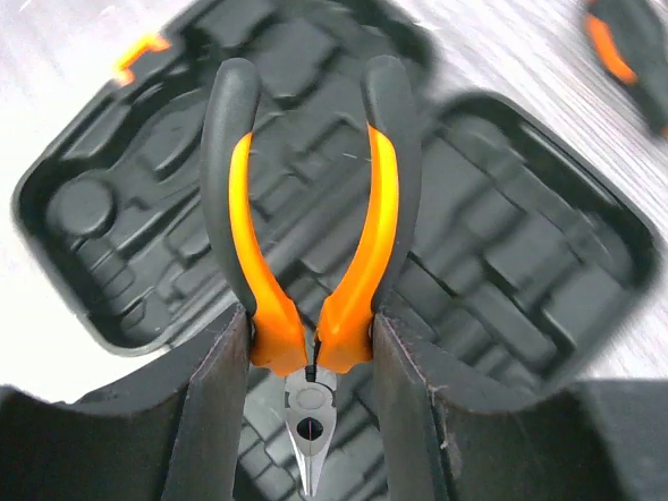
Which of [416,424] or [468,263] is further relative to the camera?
[468,263]

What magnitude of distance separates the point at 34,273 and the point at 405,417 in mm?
290

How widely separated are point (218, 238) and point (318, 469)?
0.100 m

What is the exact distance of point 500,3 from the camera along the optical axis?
0.286 meters

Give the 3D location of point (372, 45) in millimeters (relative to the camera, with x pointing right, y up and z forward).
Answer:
(24, 127, 279)

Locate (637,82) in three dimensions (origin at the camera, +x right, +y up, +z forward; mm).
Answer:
(166, 92, 249)

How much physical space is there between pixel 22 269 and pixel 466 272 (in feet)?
0.932

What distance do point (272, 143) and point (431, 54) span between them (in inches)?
4.08

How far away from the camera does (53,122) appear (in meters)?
0.306

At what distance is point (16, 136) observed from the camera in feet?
1.007

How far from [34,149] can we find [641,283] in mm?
379

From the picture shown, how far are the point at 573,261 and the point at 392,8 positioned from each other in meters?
0.171

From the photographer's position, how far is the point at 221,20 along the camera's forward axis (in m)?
0.273

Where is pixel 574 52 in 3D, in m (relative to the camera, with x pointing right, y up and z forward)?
(0.146, 0.120, 0.275)

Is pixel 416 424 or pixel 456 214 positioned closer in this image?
pixel 416 424

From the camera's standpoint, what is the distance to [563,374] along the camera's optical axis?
0.718ft

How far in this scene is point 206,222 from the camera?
11.3cm

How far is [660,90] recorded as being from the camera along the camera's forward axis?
244 millimetres

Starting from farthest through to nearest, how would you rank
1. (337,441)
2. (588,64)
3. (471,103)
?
(588,64) → (471,103) → (337,441)

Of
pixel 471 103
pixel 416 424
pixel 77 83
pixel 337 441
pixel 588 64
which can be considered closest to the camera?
pixel 416 424

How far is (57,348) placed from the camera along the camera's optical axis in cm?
27.5

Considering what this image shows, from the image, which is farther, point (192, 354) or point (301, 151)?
point (301, 151)

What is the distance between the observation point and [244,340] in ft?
0.423
